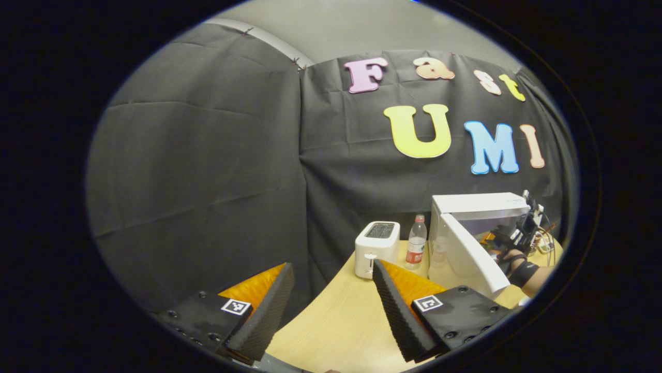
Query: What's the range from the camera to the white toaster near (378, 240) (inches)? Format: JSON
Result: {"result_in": 19}
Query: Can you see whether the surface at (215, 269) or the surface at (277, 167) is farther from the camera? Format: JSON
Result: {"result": "surface at (277, 167)"}
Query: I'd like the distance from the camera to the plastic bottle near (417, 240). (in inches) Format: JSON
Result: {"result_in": 20}
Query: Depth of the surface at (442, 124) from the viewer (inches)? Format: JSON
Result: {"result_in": 25}
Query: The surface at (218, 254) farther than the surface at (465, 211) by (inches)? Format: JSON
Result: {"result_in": 3}
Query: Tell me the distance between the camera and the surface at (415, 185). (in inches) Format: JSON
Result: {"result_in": 29}
